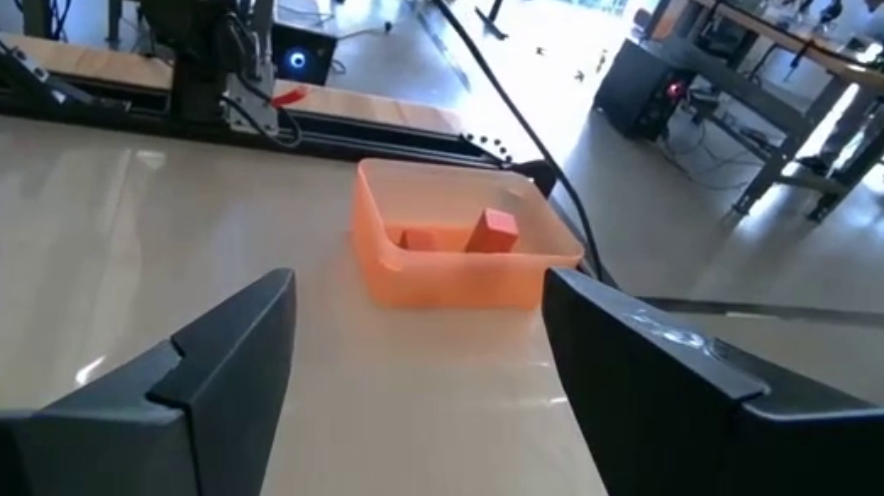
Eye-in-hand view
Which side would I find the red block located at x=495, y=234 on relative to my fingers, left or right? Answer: Right.
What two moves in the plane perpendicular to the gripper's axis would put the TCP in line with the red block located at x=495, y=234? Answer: Right: 87 mm and down: 136 mm.
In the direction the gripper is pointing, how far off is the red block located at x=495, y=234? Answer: Approximately 336 mm.
